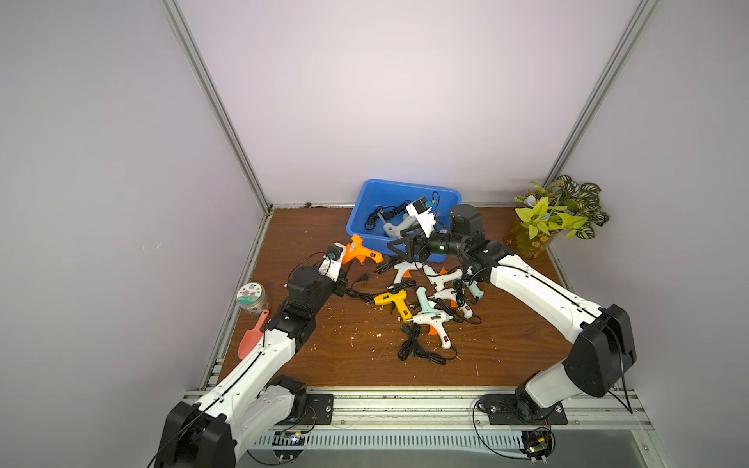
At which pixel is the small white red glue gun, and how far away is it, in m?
(450, 295), 0.941 m
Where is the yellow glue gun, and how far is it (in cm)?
(398, 297), 94.2 cm
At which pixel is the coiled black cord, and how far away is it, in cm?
(412, 330), 87.0 cm
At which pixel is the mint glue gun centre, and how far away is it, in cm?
(425, 307), 91.3 cm
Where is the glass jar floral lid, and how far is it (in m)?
(252, 296), 0.881 m
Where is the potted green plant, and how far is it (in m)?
(549, 211), 0.955 m
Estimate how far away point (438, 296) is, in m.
0.942
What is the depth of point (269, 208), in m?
1.274
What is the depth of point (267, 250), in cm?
112.5
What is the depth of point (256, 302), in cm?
87.5
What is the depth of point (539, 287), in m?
0.507
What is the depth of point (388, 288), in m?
0.935
